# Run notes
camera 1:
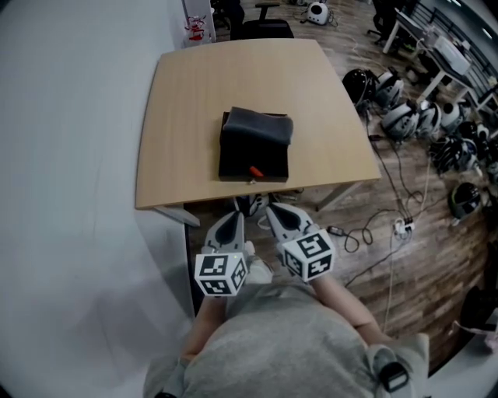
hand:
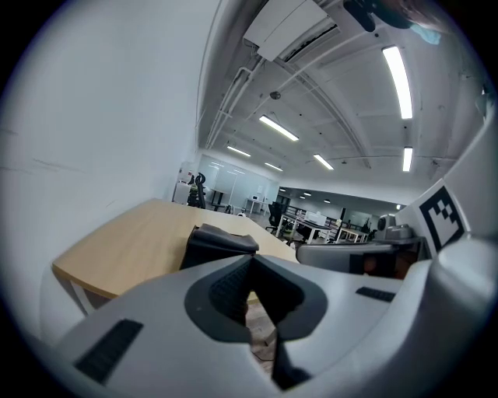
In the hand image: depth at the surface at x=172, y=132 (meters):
1.02
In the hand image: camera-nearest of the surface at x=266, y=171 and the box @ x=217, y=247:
box @ x=217, y=247
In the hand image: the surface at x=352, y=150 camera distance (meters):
3.29
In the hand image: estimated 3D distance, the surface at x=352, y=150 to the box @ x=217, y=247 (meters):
5.21
